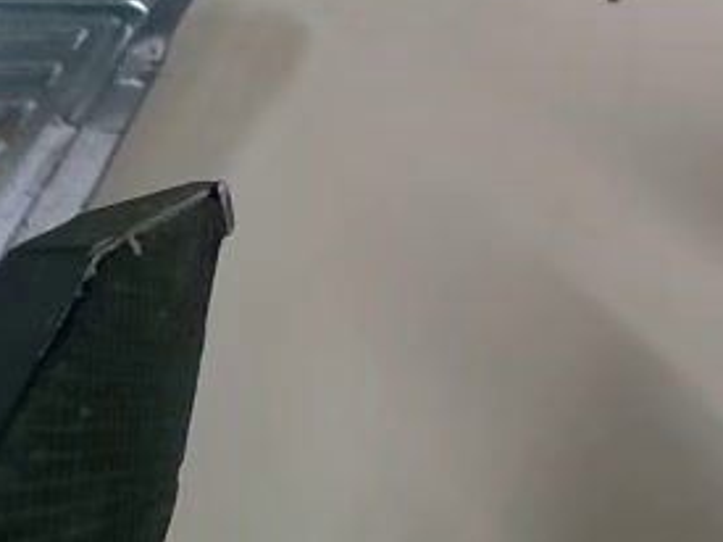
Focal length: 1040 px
What's the distance from my viewpoint to the spot at column 603, row 298?
A) 3.4 inches
B) 21.0 inches
C) 11.4 inches
D) 6.2 inches
D
What's the distance from my viewpoint to the spot at column 264, row 161?
A) 14.1 inches
B) 7.5 inches
B
What's the distance from my viewpoint to the spot at column 69, row 414?
A) 1.5 inches
B) 2.8 inches
B
